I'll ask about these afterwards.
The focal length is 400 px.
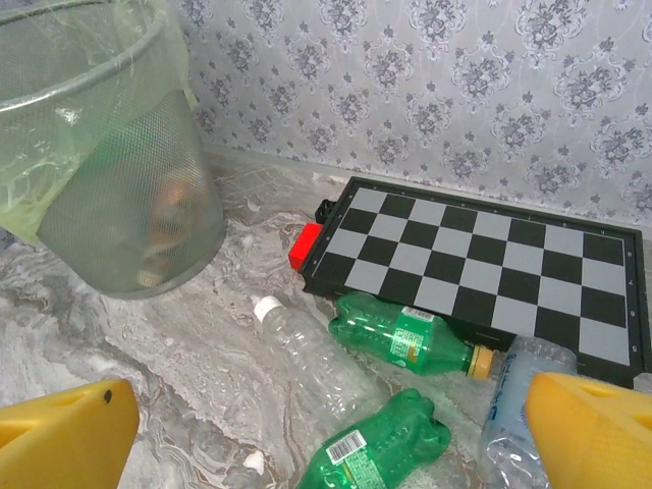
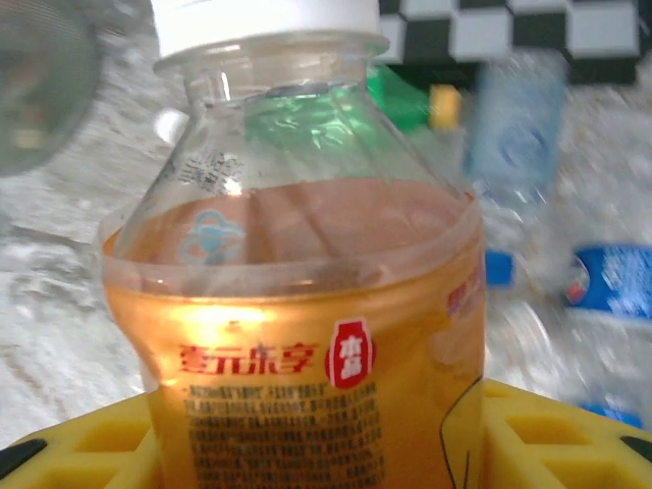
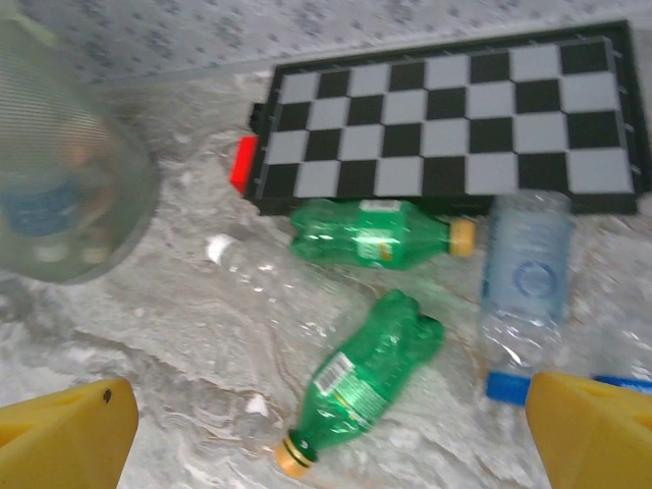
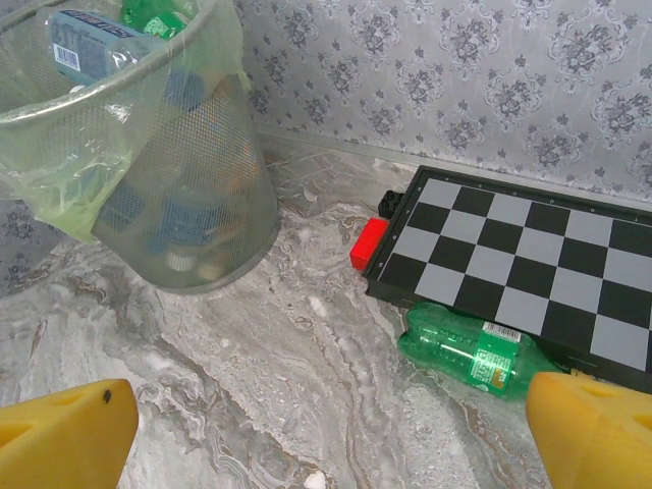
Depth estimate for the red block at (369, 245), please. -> 18.2 inches
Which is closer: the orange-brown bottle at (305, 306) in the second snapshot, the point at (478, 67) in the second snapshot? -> the orange-brown bottle at (305, 306) in the second snapshot
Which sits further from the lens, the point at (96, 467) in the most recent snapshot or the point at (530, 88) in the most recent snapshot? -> the point at (530, 88) in the most recent snapshot
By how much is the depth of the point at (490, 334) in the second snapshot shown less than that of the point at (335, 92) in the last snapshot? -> 12.2 inches
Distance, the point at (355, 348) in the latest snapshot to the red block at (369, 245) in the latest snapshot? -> 4.7 inches
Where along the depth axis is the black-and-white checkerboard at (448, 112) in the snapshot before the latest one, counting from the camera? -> 14.8 inches
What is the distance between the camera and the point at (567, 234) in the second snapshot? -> 11.3 inches
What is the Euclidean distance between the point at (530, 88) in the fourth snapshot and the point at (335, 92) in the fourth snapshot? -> 10.5 inches
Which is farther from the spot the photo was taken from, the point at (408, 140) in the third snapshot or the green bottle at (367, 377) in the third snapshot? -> the point at (408, 140) in the third snapshot
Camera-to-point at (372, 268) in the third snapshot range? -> 13.8 inches
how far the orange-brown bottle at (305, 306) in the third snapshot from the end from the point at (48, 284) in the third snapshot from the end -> 16.8 inches
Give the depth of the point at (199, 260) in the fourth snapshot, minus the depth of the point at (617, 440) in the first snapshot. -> 15.0 inches
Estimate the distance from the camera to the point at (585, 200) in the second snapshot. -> 11.4 inches
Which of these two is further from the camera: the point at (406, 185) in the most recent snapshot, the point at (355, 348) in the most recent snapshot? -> the point at (406, 185) in the most recent snapshot
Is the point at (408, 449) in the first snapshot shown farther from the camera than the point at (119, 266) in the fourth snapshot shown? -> nope
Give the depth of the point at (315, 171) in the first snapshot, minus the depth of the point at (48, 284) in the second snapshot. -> 11.0 inches
